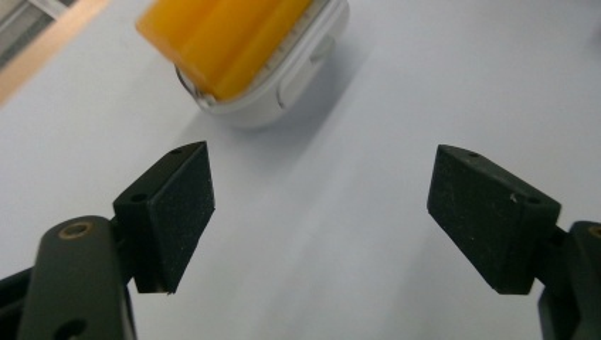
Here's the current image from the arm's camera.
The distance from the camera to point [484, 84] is 23.2cm.
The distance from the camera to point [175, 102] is 25.7cm.
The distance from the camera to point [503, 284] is 8.0cm.
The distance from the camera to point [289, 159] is 23.1cm.
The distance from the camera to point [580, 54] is 23.2cm.
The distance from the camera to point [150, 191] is 7.5cm.
